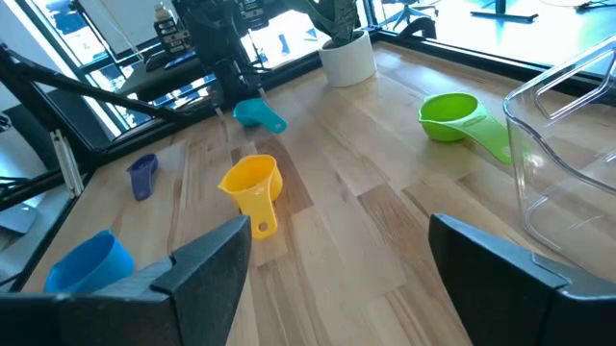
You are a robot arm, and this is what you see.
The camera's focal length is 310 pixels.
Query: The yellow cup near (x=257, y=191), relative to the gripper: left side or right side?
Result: Left.
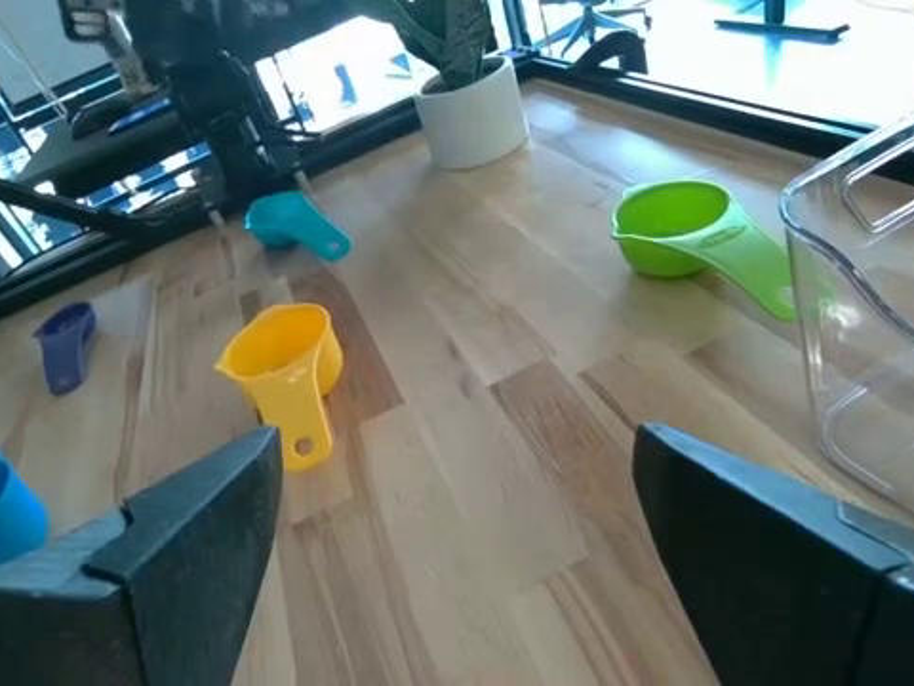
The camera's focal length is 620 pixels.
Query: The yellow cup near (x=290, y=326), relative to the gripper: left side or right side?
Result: Left.
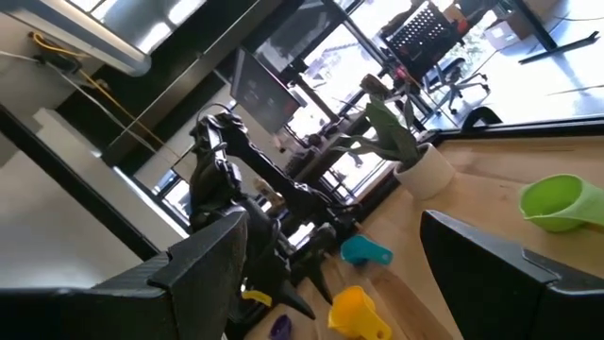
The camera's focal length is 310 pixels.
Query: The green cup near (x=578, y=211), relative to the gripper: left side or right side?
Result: Right.
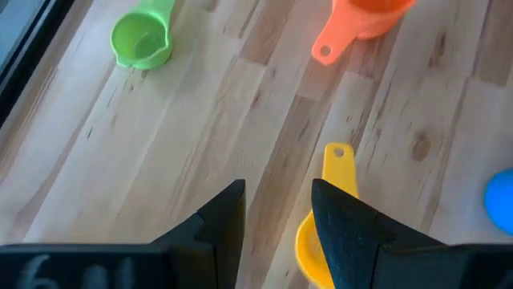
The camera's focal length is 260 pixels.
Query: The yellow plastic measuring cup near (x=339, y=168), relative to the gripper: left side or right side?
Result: Right.
